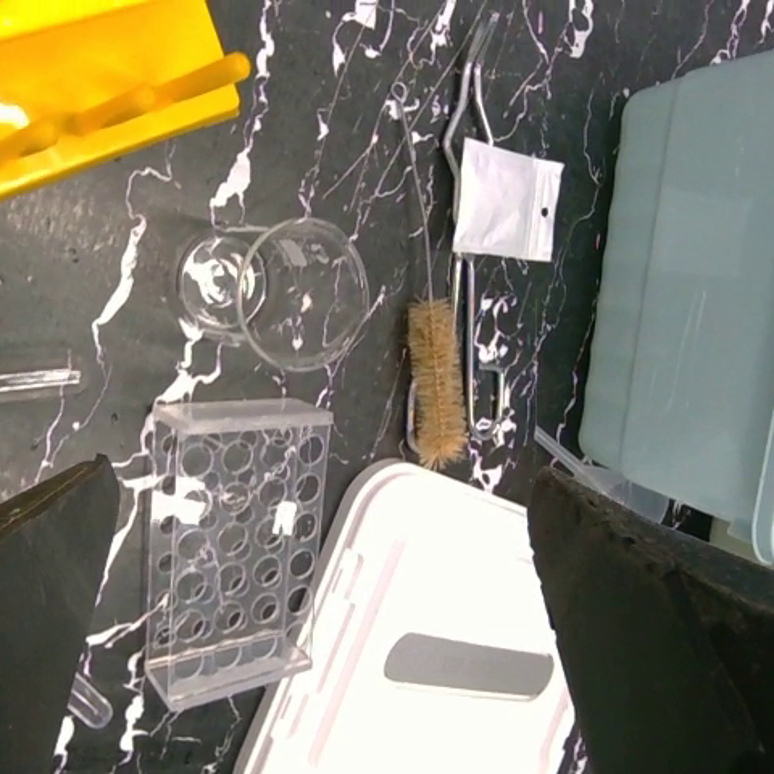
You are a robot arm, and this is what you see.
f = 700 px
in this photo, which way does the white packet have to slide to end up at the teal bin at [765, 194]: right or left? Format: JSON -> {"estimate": "right"}
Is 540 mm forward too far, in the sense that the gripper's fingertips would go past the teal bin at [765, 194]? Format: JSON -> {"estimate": true}
